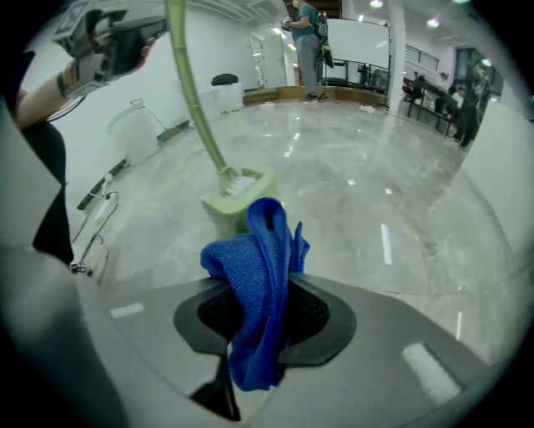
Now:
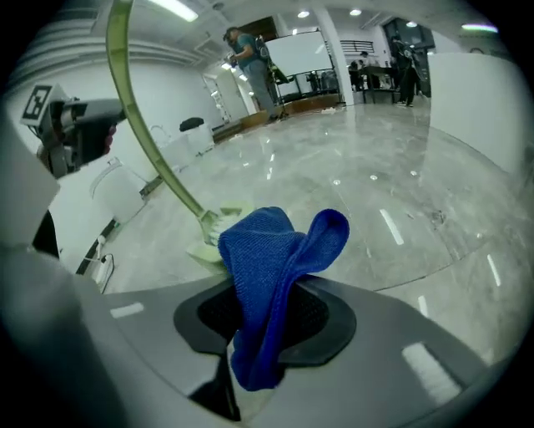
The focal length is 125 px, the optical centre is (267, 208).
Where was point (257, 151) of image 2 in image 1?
[284, 125]
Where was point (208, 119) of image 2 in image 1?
[243, 79]
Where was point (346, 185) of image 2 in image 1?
[360, 188]
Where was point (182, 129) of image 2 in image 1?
[214, 83]
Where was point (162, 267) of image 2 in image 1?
[167, 211]
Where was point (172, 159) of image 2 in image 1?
hidden
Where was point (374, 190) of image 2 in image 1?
[384, 201]
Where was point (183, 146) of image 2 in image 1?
[211, 100]
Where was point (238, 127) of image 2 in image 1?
[271, 95]
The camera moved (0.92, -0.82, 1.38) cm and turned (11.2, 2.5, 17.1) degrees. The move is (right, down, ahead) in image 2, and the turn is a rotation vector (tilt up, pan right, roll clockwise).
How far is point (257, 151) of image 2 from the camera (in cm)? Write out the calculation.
Match in image 1: (284, 125)
Lens distortion: too large to triangulate
Depth by eye ≈ 74.8 cm
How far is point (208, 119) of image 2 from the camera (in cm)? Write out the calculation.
Match in image 1: (243, 79)
Lens distortion: too large to triangulate
Depth by eye ≈ 300.0 cm
